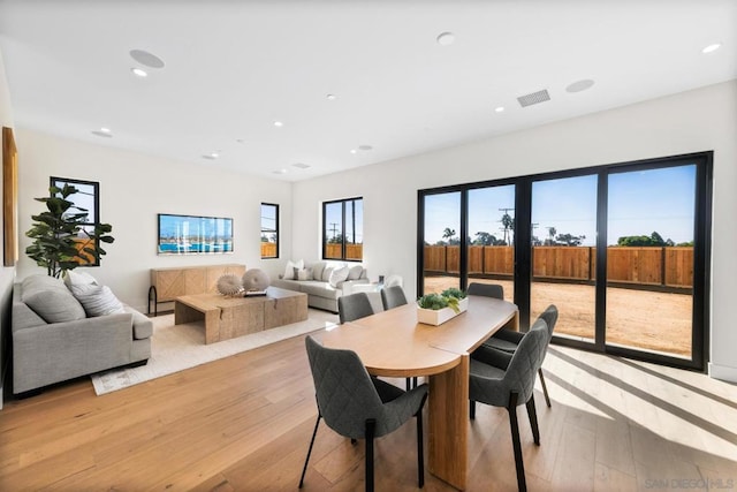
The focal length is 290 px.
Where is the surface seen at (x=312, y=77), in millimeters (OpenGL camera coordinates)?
(-535, 1610, -2754)

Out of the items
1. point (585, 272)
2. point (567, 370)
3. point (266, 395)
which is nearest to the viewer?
point (266, 395)

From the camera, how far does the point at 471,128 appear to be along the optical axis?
13.0ft

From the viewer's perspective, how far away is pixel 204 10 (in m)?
1.96

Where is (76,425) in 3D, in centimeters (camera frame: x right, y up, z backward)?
(-212, -131, -209)

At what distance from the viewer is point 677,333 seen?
3.19 meters

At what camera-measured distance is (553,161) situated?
378 cm

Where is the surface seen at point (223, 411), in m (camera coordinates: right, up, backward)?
(-1.15, -1.32, -2.28)

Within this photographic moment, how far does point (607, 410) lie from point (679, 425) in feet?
1.39

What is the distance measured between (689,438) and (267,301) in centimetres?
439

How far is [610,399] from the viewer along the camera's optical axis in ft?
8.11

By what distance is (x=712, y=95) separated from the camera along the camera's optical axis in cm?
286

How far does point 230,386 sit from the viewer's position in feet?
8.74

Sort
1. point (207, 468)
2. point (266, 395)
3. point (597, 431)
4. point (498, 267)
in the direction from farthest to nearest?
point (498, 267), point (266, 395), point (597, 431), point (207, 468)

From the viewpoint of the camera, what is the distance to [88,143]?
4.66 meters

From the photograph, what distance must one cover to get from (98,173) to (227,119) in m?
2.88

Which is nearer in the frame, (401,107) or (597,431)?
(597,431)

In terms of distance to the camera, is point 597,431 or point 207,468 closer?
point 207,468

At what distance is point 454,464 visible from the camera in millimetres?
1580

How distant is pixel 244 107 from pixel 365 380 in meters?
3.42

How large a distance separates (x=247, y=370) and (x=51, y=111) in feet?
13.0

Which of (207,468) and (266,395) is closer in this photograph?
(207,468)

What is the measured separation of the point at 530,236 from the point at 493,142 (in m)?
1.50
